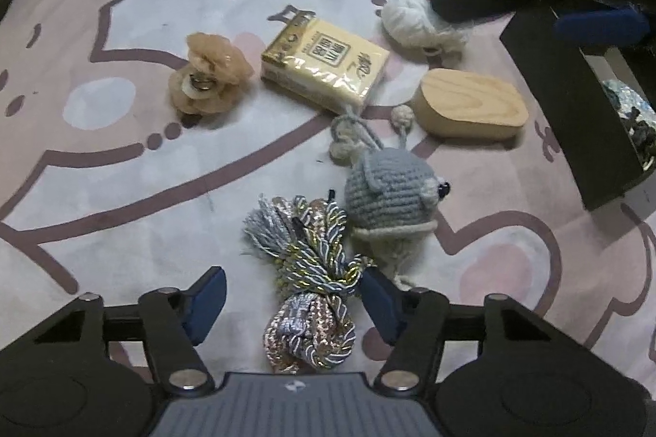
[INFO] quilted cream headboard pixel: not in frame
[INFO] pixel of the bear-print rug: (126, 177)
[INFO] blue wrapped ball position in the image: no blue wrapped ball in this image
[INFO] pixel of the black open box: (584, 109)
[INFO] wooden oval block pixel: (470, 105)
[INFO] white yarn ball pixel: (415, 25)
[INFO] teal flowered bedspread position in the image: teal flowered bedspread not found
